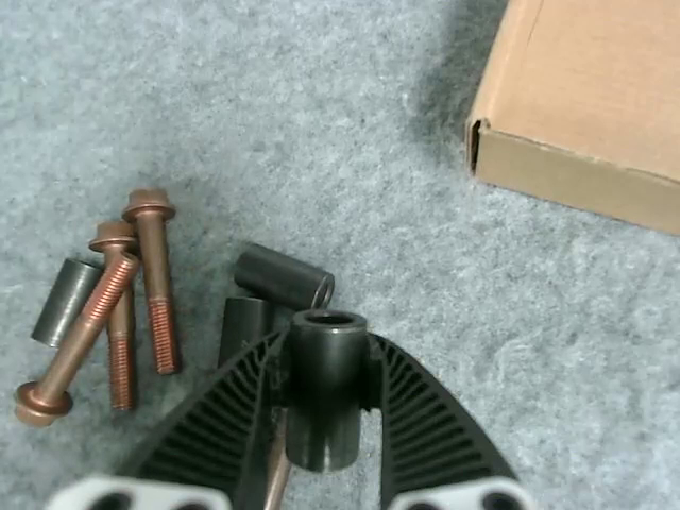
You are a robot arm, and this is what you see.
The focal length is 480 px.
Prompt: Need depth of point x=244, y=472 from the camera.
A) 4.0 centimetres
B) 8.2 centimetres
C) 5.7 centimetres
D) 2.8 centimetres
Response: B

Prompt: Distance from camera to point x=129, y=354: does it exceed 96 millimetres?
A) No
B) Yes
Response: B

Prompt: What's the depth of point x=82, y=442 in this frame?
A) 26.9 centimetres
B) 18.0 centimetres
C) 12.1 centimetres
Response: B

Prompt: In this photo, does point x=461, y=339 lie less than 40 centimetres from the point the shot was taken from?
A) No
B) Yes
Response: B

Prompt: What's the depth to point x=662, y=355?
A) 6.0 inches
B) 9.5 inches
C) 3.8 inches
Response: A

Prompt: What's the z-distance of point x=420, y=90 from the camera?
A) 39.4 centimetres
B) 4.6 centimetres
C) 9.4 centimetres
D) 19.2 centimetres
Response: D

